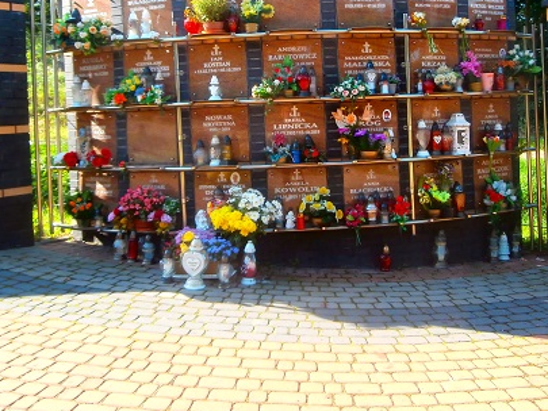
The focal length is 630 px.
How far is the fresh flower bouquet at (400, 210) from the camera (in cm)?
512.9
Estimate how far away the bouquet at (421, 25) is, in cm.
518.6
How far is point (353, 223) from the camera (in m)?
4.904
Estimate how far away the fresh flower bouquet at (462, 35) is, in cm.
533.4
